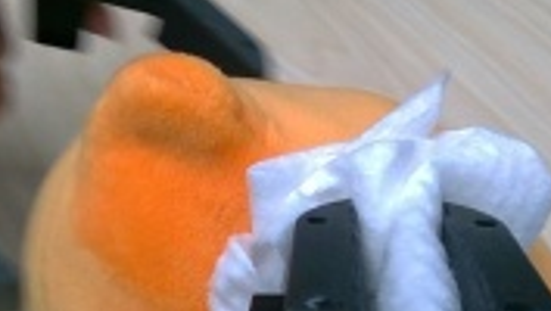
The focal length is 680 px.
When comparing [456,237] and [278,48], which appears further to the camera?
[278,48]

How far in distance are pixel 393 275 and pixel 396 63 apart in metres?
0.257

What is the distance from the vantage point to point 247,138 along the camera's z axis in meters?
0.120

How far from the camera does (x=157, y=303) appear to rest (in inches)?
4.68

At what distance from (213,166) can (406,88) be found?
0.215 meters

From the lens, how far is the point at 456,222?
89 millimetres

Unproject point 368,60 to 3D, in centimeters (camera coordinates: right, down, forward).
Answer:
(4.6, -4.6, 33.3)

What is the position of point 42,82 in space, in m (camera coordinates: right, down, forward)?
(-0.109, -0.034, 0.331)

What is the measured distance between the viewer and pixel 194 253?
114 millimetres

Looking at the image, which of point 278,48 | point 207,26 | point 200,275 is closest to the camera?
point 200,275

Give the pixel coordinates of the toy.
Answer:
(135,222)

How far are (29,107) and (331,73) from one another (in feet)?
0.457

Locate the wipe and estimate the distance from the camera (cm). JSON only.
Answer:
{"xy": [400, 169], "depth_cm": 9.6}

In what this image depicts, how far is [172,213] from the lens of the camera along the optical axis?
11.5cm

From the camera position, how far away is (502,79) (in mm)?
319

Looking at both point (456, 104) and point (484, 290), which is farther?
point (456, 104)

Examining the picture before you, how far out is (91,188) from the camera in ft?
0.393

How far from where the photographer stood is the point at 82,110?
1.035 feet
